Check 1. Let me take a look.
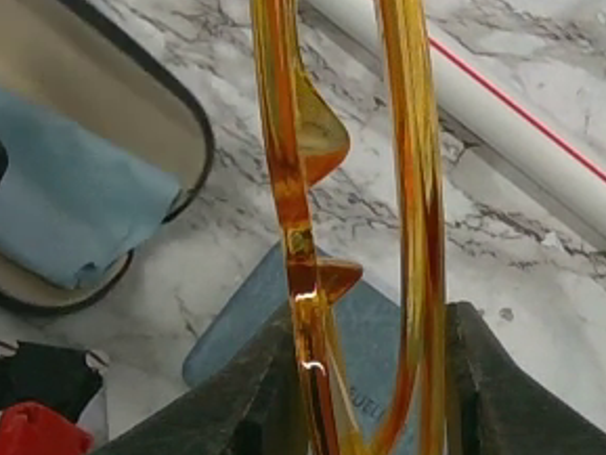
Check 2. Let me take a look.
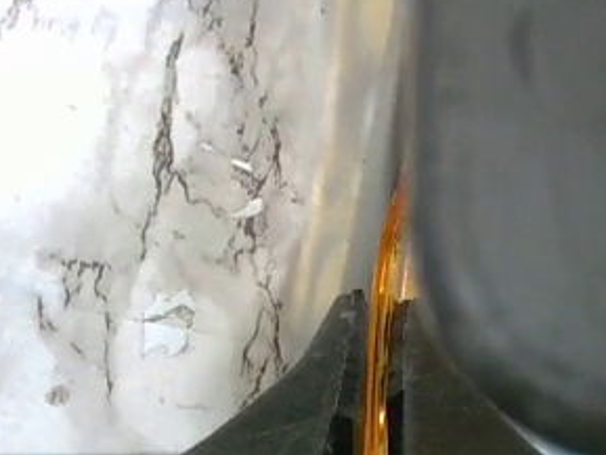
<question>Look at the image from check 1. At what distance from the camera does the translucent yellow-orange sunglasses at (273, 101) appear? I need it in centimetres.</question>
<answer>12.1</answer>
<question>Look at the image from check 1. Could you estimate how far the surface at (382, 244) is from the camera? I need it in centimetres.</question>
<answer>33.5</answer>
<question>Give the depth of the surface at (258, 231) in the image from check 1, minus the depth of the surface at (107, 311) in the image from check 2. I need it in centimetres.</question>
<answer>15.6</answer>
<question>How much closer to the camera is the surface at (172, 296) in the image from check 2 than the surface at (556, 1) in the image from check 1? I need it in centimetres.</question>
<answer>18.2</answer>
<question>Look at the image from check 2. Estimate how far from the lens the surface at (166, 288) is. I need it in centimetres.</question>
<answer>18.0</answer>
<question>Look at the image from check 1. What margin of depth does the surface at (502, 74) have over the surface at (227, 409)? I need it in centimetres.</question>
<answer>25.9</answer>
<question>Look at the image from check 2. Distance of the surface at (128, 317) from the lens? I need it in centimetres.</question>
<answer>17.9</answer>
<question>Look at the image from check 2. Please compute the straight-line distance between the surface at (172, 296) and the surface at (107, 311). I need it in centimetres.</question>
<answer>1.3</answer>
